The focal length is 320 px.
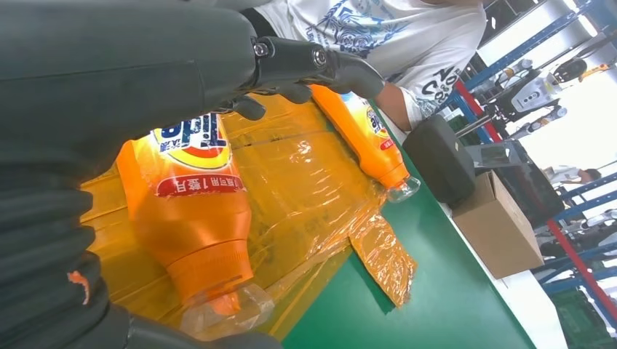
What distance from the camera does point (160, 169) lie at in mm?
212

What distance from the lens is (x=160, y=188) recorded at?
0.678 ft

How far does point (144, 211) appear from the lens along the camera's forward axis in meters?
0.203

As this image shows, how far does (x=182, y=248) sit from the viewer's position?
202 mm

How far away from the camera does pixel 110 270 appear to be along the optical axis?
0.208 m

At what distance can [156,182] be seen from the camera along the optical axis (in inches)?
8.19
